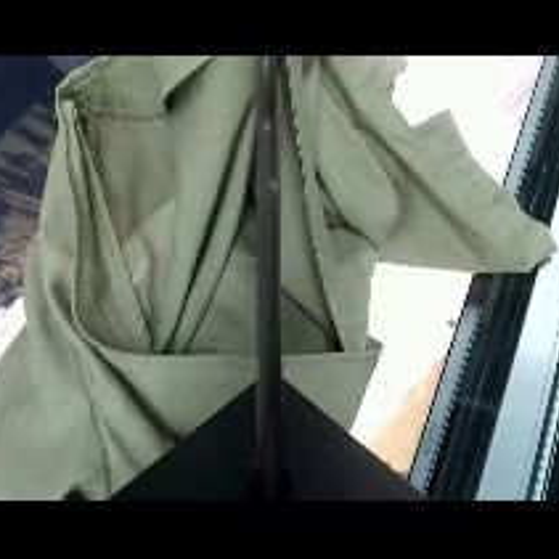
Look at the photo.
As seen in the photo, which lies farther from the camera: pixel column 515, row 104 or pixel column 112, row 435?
pixel column 515, row 104
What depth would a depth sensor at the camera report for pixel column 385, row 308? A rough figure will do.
18 in
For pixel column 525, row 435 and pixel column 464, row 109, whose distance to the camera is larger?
pixel column 464, row 109
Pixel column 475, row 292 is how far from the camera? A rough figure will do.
18 in
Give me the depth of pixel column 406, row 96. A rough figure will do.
21 in
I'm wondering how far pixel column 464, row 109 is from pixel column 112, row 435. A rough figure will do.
16 in
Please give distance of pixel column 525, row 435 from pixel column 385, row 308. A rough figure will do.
5 in
